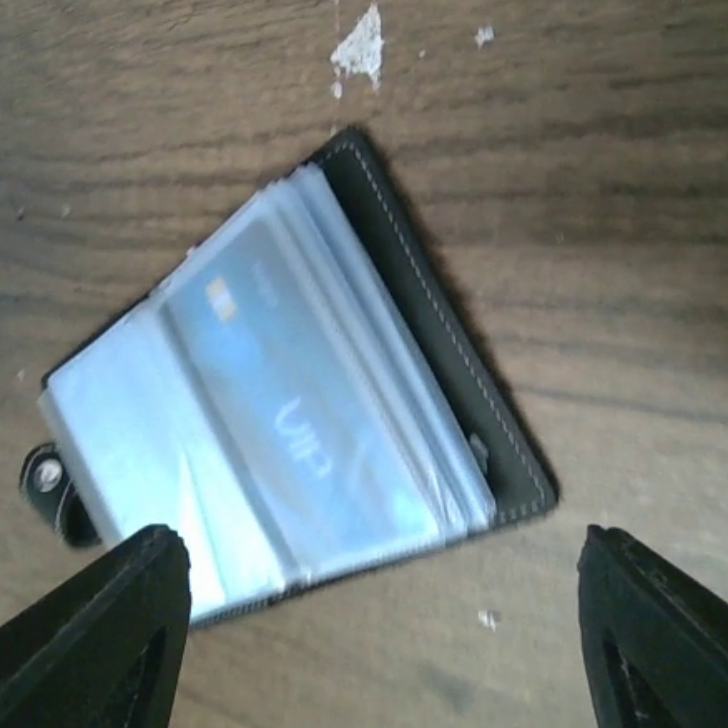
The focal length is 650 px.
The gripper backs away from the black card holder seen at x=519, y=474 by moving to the left.
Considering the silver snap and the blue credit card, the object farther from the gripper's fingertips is the silver snap.
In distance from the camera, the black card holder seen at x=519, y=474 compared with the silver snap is closer.
